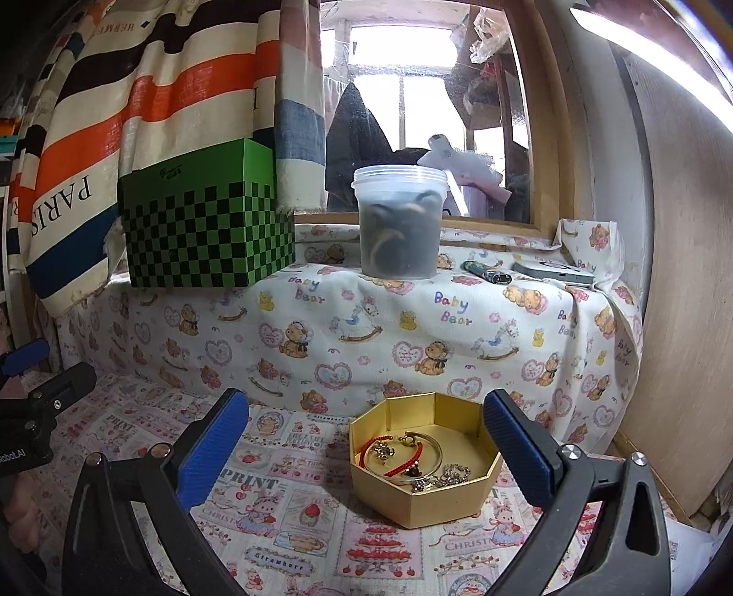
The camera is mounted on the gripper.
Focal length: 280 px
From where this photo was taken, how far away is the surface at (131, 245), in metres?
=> approx. 0.226 metres
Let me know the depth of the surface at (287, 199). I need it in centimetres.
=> approx. 25.9 centimetres
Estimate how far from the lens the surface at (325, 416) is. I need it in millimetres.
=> approx. 275 millimetres
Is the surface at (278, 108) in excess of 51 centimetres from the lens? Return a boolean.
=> false
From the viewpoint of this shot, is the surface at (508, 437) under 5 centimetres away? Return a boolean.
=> false
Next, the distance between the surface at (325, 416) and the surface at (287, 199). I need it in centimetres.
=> approx. 22.5 centimetres
